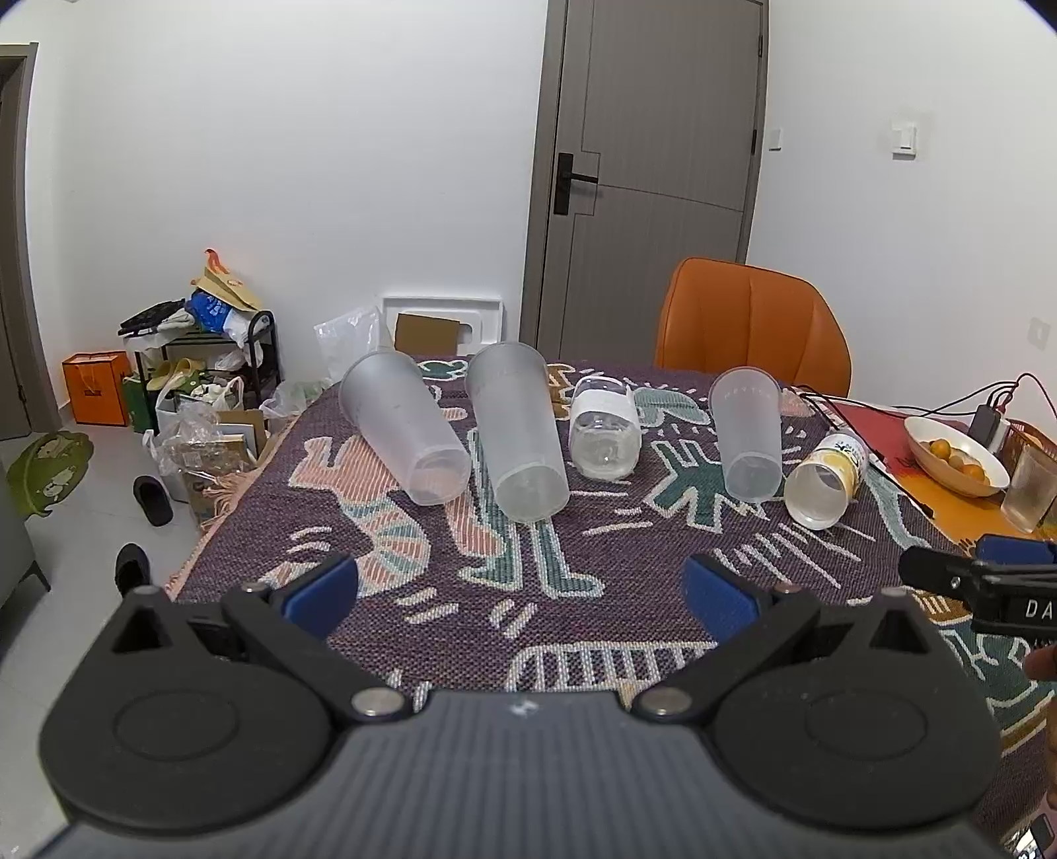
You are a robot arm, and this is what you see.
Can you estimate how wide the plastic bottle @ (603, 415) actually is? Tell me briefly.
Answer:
The width across the plastic bottle @ (603, 415) works out to 0.060 metres.
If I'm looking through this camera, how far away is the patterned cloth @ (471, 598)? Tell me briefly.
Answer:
The patterned cloth @ (471, 598) sits 0.298 metres from the camera.
